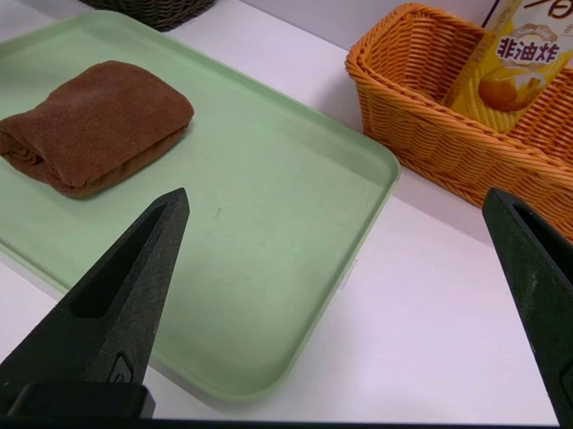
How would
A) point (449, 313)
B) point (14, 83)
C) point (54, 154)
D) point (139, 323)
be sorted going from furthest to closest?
point (14, 83) > point (449, 313) > point (54, 154) > point (139, 323)

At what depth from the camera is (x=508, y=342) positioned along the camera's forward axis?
27.5cm

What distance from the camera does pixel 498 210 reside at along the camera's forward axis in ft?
0.34

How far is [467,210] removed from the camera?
1.165 ft

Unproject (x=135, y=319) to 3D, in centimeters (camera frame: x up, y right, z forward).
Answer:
(-2.2, -3.1, 8.0)

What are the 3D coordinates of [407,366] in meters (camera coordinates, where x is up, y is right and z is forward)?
(-0.101, 0.080, 0.252)

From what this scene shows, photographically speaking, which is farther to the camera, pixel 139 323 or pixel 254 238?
pixel 254 238

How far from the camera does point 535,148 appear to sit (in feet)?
1.37

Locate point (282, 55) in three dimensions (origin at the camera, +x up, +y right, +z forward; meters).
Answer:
(0.193, -0.004, 0.471)

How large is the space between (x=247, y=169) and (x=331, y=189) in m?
0.07

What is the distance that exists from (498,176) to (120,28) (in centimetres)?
41.9

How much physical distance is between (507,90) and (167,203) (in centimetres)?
31.0

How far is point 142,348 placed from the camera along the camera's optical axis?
0.09m

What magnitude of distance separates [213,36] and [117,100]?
23.0 centimetres

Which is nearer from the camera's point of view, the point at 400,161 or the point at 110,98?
the point at 110,98

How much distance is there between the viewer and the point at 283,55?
0.47 meters

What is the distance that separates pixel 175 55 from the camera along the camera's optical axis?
0.42 m

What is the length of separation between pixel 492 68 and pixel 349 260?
19.3cm

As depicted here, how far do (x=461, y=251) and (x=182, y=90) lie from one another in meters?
0.30

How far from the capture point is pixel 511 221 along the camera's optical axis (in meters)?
0.10

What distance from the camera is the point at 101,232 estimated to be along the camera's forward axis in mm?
278

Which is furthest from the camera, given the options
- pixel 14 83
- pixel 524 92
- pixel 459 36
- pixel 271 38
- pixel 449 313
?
pixel 271 38

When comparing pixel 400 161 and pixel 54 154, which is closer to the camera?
pixel 54 154
